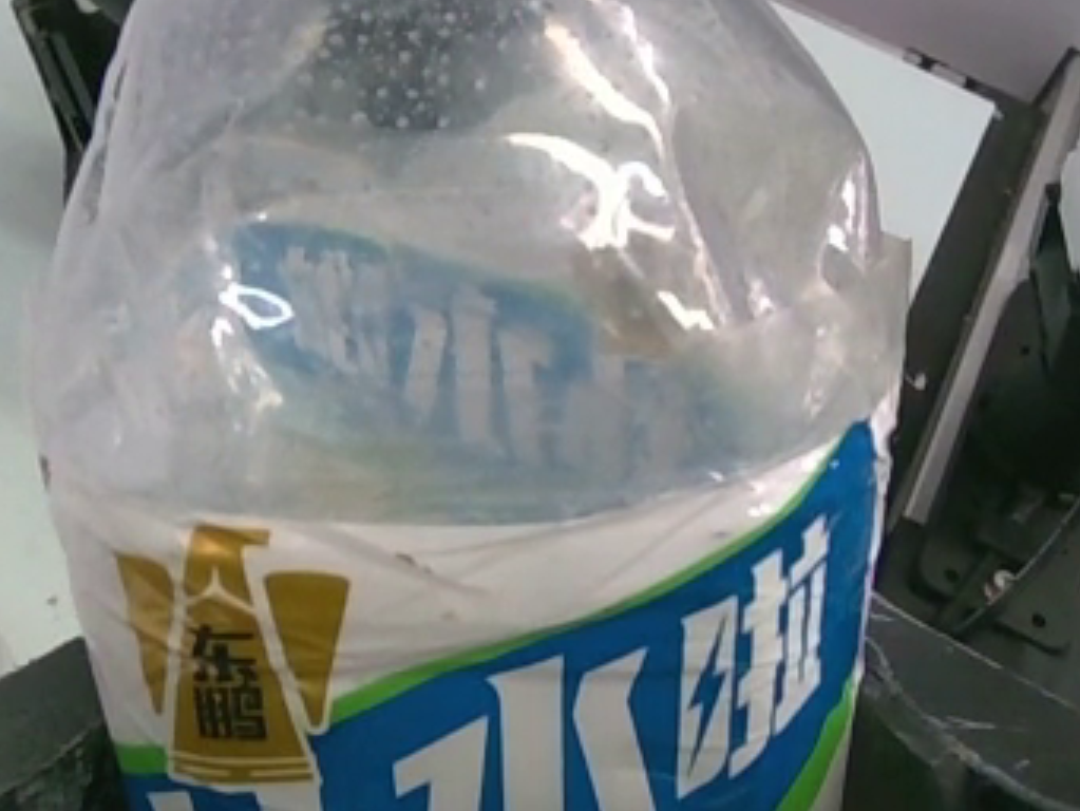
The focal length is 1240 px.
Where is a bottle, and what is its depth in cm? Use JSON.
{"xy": [470, 334], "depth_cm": 7.8}
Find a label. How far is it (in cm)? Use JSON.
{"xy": [482, 793], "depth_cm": 8.0}
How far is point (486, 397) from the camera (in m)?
0.078
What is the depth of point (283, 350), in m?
0.079
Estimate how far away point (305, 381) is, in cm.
7.8
